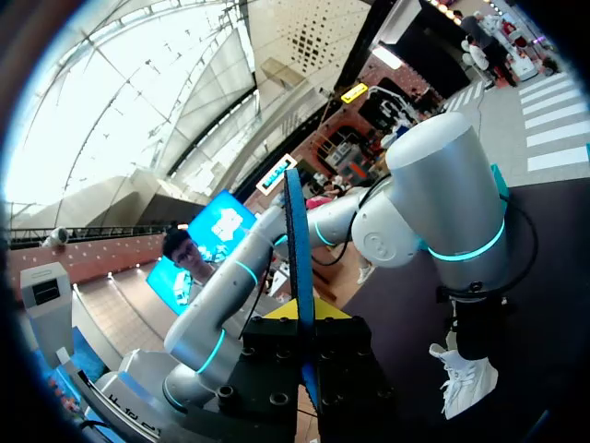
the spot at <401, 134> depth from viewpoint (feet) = 10
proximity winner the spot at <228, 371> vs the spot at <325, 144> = spot at <228, 371>
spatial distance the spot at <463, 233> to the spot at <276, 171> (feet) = 23
